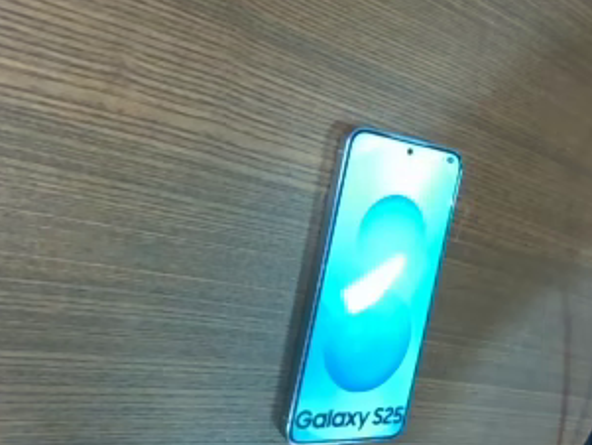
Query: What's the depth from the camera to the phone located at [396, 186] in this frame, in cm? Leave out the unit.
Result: 29.1
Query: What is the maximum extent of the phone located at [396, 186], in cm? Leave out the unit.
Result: 14.4
